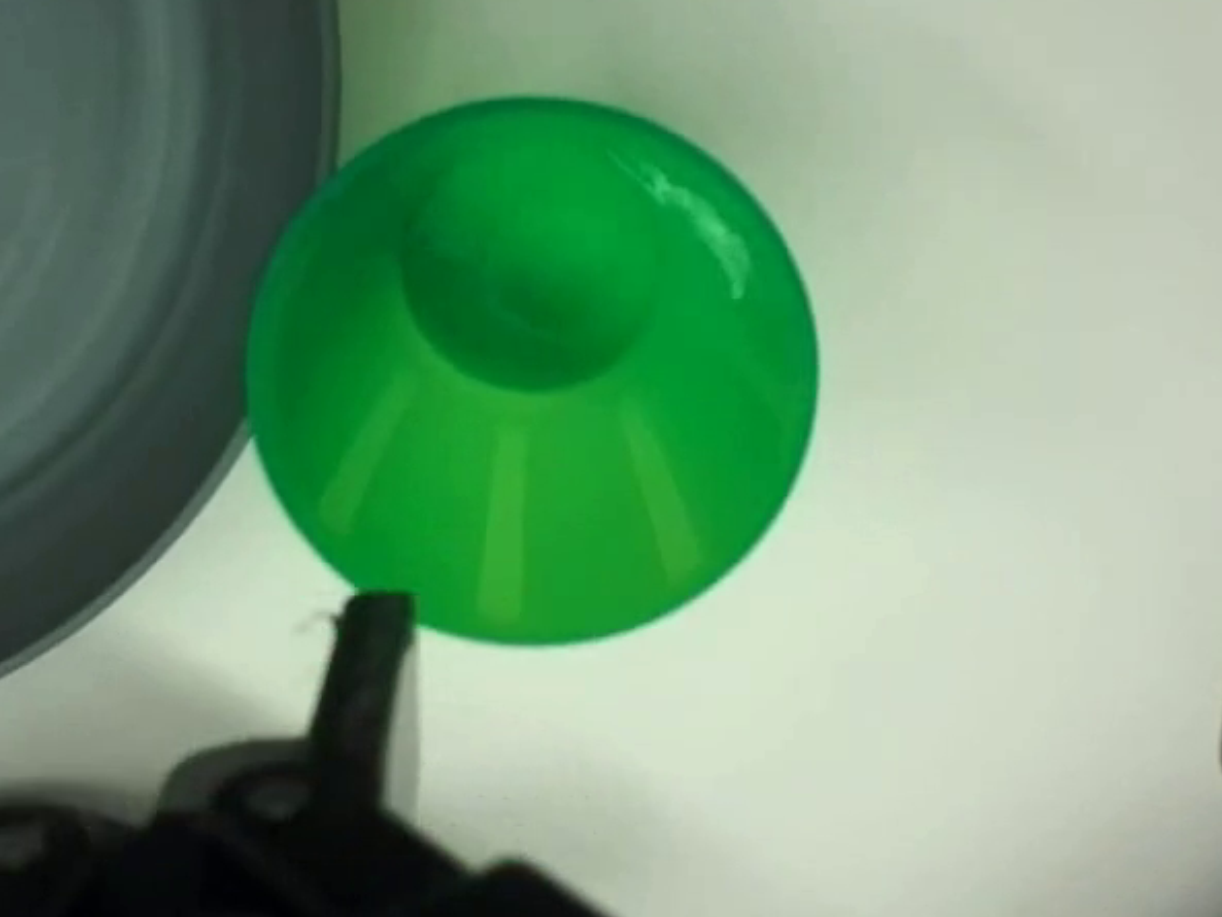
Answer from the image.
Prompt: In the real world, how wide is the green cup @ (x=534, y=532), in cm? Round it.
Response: about 8 centimeters

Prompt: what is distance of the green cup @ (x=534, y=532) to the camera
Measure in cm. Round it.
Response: about 23 centimeters

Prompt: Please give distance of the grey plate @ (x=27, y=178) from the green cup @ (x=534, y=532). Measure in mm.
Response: about 116 millimeters

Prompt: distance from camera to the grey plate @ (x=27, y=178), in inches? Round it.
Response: about 11 inches

